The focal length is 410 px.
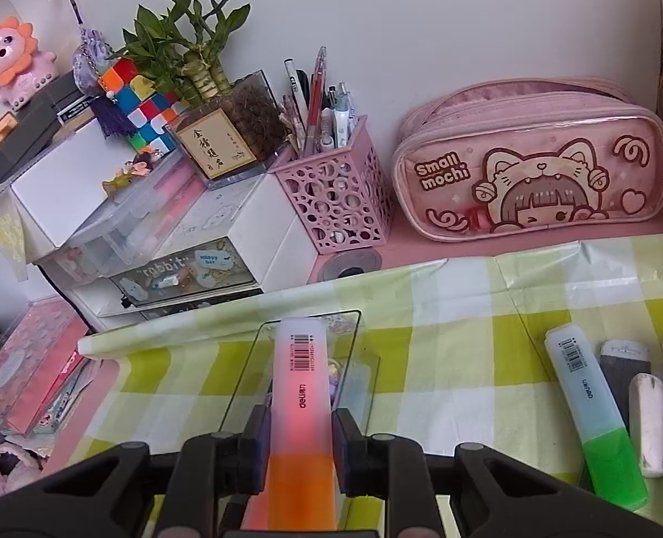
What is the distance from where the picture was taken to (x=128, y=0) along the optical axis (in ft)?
0.974

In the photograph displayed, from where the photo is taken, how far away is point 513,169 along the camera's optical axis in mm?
263

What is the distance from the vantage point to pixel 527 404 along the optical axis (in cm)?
19.9

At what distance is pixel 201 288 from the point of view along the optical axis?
1.048 feet

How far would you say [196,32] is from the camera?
29.7 centimetres

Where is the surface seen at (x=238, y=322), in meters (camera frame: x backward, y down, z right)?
(-0.312, 0.041, -0.072)

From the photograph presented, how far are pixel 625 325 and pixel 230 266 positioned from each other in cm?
27.5

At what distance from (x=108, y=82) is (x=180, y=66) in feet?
0.264

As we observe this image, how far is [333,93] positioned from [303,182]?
8.1cm

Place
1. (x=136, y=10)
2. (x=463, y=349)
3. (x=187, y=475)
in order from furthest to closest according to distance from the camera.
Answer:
(x=136, y=10) → (x=463, y=349) → (x=187, y=475)

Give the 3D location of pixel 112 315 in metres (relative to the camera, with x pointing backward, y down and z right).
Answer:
(-0.379, 0.043, -0.226)

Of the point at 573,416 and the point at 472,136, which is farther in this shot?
the point at 472,136

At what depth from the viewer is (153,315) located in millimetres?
359

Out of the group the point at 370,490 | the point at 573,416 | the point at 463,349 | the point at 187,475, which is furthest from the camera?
the point at 463,349

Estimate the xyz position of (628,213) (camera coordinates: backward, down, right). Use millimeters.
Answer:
(-256, -51, 232)

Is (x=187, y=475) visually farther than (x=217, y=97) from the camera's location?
No

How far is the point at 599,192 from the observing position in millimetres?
253

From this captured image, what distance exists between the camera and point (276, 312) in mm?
303

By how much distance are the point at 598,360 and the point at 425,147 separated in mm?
179

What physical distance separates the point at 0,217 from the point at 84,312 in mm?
162

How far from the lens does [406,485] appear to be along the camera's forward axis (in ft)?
0.227

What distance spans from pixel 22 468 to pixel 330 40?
0.801 metres
